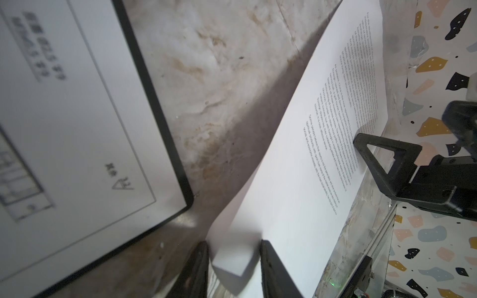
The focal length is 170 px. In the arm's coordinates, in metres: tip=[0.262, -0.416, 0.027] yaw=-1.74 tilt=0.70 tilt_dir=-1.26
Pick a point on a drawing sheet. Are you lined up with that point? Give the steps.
Drawing sheet: at (297, 198)
Going straight down, the gripper lands at: (231, 251)
Gap right in the picture ≈ 0.068 m
Gap up in the picture ≈ 0.013 m
Picture right, in the arm's axes = (cos(yaw), sin(yaw)) = (cos(-1.74), sin(-1.74)) = (-0.168, -0.986)
Picture up, in the arm's axes = (-sin(yaw), cos(yaw)) = (0.986, -0.168)
Move = gap right × picture right + gap up × picture up = 0.068 × (-0.168, -0.986) + 0.013 × (0.986, -0.168) = (0.001, -0.069) m
Target = tip + move = (0.262, -0.416) + (0.001, -0.069) = (0.263, -0.485) m
Distance to move = √(0.001² + (-0.069)²) = 0.069 m
Lined up (within 0.02 m)? 0.069 ≥ 0.02, so no
